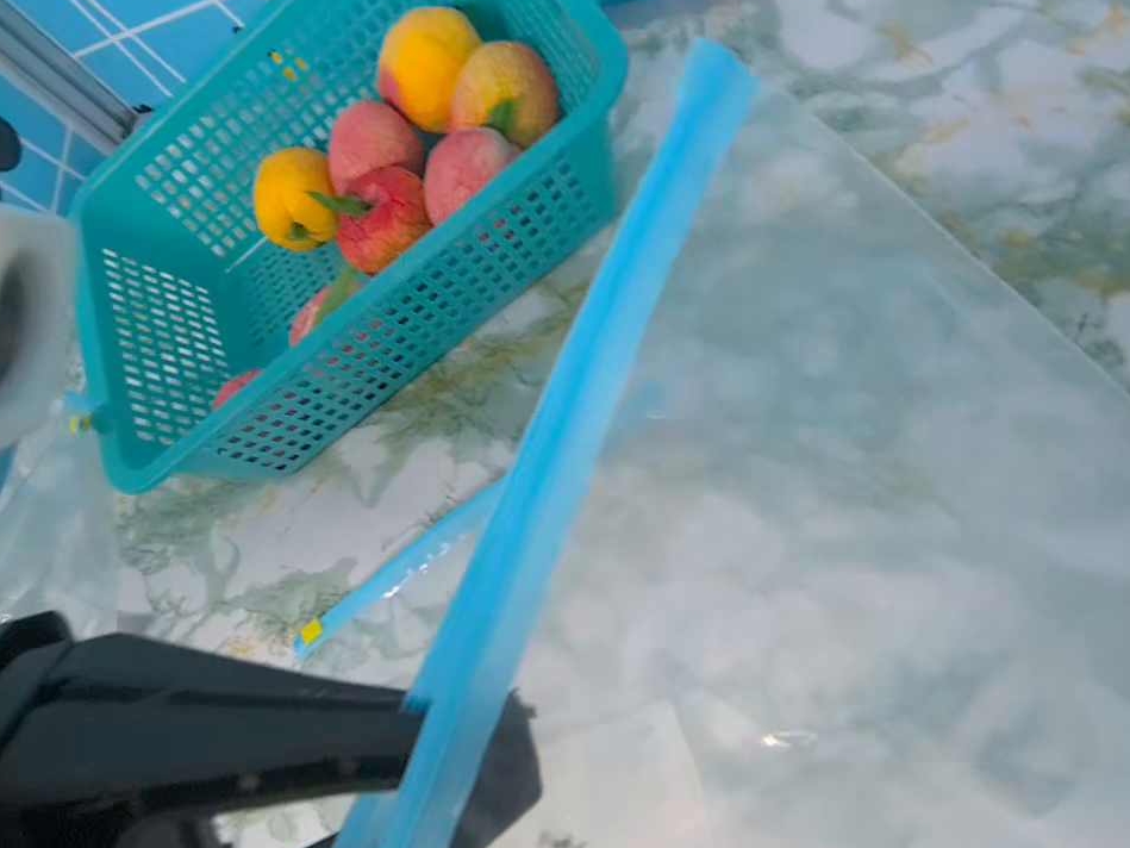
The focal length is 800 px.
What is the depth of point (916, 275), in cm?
39.2
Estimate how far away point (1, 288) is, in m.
0.103
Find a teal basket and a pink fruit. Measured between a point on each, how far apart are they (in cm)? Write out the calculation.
Teal basket: at (193, 294), depth ≈ 60.2 cm
Pink fruit: at (470, 155), depth ≈ 45.6 cm
Difference in the image plane ≈ 22.3 cm
Depth difference = 60.2 − 45.6 = 14.6 cm
Total distance = √(difference in the image plane² + depth difference²) = √(22.3² + 14.6²) = 26.7 cm
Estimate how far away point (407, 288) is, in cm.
41.9
